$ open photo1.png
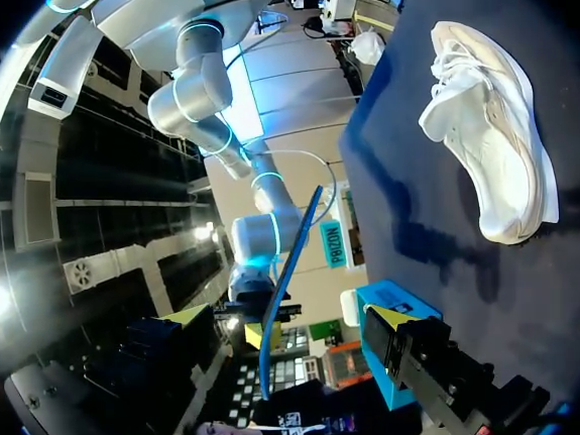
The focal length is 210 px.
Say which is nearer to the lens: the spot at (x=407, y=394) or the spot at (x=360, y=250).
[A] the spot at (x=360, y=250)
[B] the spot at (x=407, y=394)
B
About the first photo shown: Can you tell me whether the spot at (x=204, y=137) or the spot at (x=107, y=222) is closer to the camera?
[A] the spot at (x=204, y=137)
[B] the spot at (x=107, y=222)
A
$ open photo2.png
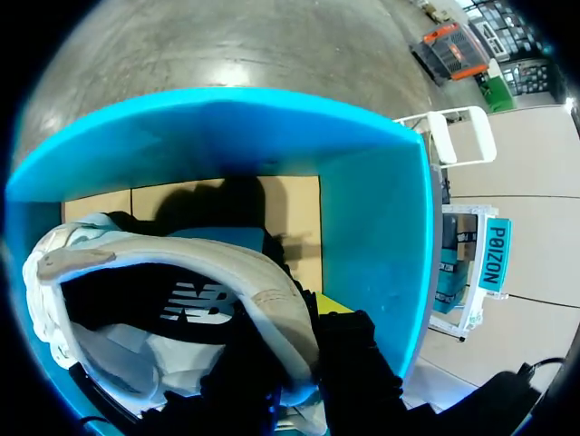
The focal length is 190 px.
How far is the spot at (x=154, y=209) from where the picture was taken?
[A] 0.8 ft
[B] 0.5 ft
B
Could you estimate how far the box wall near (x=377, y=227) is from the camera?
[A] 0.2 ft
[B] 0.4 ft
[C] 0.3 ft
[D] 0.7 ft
B
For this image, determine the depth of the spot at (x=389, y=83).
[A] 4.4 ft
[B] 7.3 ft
A
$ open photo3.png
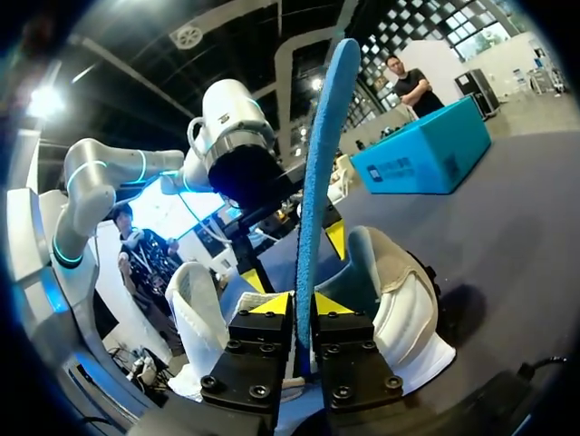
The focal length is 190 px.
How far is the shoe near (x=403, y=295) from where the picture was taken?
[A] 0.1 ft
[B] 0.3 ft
B
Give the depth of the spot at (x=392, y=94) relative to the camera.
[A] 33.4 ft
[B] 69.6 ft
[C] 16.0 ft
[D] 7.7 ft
C
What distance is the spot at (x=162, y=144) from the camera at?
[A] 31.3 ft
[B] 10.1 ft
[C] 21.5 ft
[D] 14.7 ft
D
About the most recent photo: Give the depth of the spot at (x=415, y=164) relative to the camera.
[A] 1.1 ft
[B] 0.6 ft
A
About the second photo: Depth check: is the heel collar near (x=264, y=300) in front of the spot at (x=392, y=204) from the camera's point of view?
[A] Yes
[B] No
A
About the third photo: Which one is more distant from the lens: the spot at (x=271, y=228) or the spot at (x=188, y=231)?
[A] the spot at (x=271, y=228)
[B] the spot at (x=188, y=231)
A
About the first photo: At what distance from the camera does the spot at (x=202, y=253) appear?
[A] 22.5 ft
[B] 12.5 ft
A
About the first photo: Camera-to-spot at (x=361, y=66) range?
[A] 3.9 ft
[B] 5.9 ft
B
